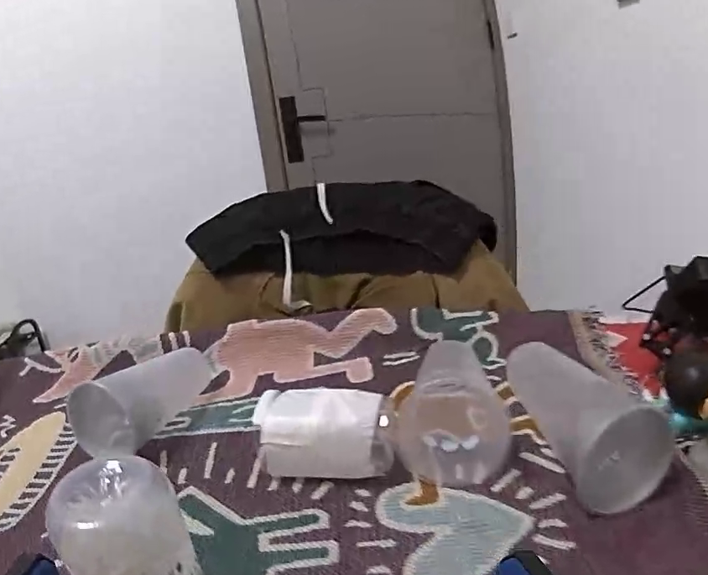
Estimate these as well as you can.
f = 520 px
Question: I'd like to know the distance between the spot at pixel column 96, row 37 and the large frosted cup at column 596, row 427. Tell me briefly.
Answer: approx 76.0 in

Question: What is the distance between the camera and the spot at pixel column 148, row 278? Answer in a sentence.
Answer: The spot at pixel column 148, row 278 sits about 72.8 in away.

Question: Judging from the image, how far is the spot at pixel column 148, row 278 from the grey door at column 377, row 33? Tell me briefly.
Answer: About 48.5 in, straight-line.

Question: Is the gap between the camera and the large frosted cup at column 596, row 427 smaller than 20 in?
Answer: yes

